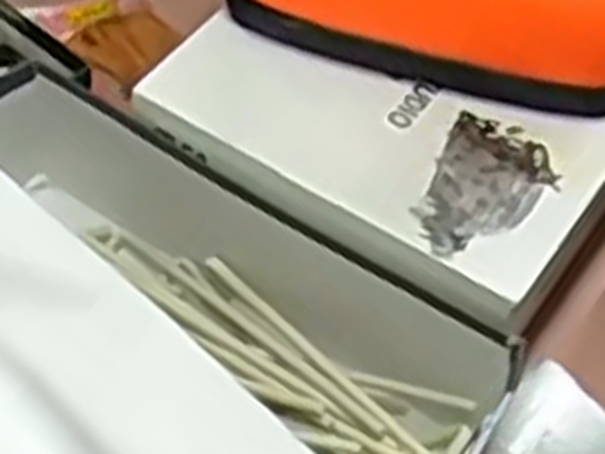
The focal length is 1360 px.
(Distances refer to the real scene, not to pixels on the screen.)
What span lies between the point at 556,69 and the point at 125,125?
224mm

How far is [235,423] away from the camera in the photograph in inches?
25.64

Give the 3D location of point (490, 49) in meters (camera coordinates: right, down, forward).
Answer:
(0.096, -0.091, 0.711)

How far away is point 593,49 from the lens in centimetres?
71.0

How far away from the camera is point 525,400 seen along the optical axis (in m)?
0.699

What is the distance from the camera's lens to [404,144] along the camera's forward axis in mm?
705

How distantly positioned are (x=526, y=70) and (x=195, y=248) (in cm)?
20.1

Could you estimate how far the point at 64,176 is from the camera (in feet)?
2.543

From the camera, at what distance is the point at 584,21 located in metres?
0.708

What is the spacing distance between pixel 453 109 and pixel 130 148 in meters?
0.171

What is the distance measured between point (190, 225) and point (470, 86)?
0.546 ft

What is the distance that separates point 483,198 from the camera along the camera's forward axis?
26.78 inches

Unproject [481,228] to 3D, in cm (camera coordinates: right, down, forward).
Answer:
(8.6, 0.1, 67.0)

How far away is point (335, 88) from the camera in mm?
723

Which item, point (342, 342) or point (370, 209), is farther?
point (342, 342)

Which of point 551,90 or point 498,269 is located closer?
point 498,269

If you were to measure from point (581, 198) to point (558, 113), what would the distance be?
0.182 ft

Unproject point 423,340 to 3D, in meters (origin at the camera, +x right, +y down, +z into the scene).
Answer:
(0.060, 0.057, 0.686)

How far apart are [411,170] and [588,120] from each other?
10.8 cm

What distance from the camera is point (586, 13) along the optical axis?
2.323 ft
